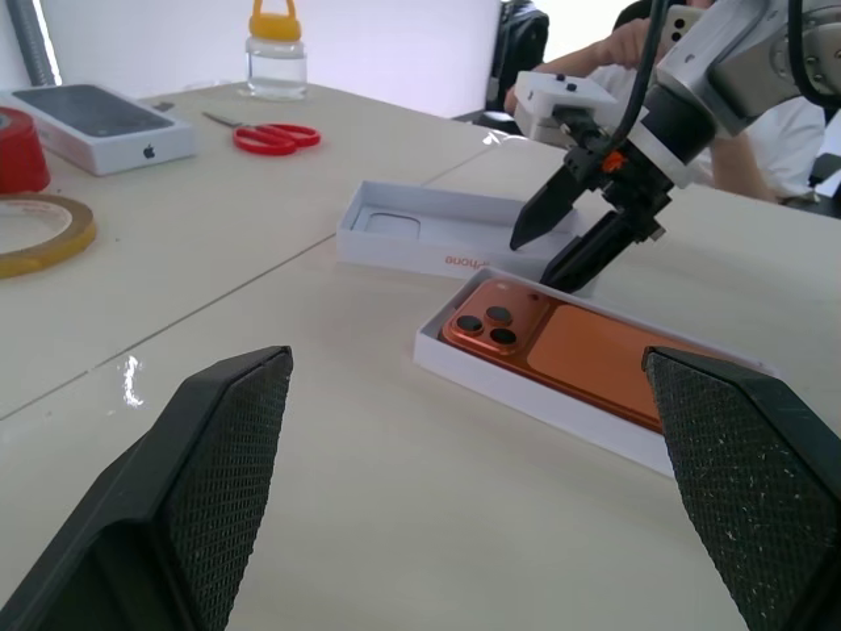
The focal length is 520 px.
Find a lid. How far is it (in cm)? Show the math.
Pixel: (276, 26)
Endpoints: (250, 21), (297, 21)
Apparent span = 297 - 250 = 47 px
Actual span ≈ 5.8 cm
Distance = focal length × actual span / apparent span = 520 × 5.8 / 47 = 64.2 cm
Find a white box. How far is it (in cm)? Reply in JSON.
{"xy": [559, 410], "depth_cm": 24.3}
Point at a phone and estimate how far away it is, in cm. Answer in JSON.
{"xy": [542, 338], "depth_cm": 27.1}
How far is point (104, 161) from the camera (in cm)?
42.7
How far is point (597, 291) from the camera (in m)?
0.35
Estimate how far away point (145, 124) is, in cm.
46.4
